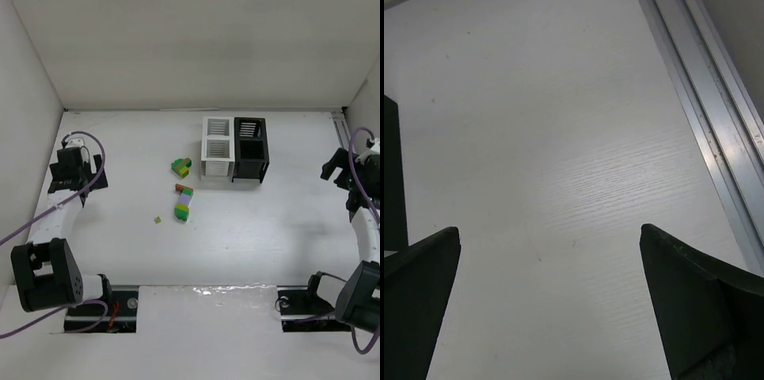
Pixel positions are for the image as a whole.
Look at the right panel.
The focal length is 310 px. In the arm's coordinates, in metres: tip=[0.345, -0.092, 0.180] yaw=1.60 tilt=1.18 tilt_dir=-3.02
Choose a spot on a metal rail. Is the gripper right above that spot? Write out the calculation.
Metal rail: at (738, 151)
Spot straight below the gripper: (593, 259)
Offset right in the picture ≈ 0.143 m
Offset up in the picture ≈ 0.097 m
Picture right, in the arm's axes = (cos(yaw), sin(yaw)) = (cos(1.60), sin(1.60)) = (-0.029, 1.000)
Picture up, in the arm's axes = (-sin(yaw), cos(yaw)) = (-1.000, -0.029)
Move = offset right × picture right + offset up × picture up = 0.143 × (-0.029, 1.000) + 0.097 × (-1.000, -0.029) = (-0.101, 0.140) m
New position = tip + move = (0.345, -0.092) + (-0.101, 0.140) = (0.244, 0.048) m
Distance to move = √((-0.101)² + 0.140²) = 0.173 m
Lined up (within 0.02 m)? 0.173 ≥ 0.02, so no
